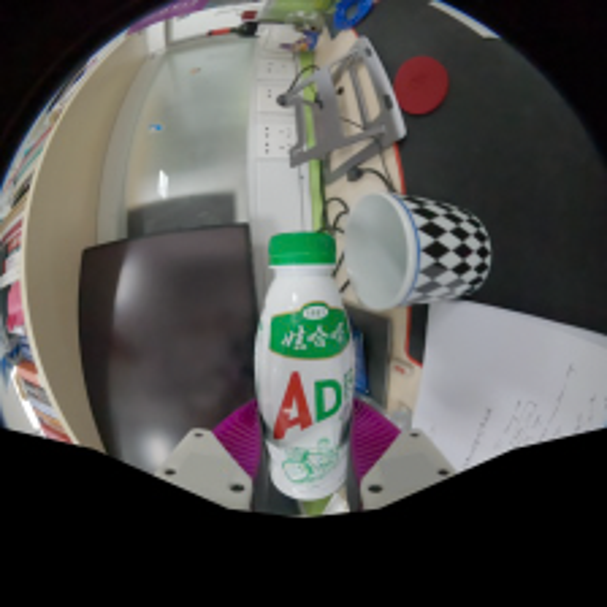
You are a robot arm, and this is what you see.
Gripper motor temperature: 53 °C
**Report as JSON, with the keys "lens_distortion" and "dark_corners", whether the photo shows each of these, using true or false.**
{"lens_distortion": true, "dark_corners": true}

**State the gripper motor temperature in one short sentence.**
The gripper motor temperature is 53 °C.

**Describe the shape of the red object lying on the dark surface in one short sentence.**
It is flat and round, like a disc.

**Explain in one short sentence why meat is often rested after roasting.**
Resting lets the juices settle back through the meat, so less runs out when it is carved.

**What depth does the camera see the spot at (191, 136) at? A rough figure will do. Tell me briefly.**
348 millimeters from the camera.

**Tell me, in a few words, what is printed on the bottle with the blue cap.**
The bottle's cap is green; it reads "AD" and some Chinese characters.

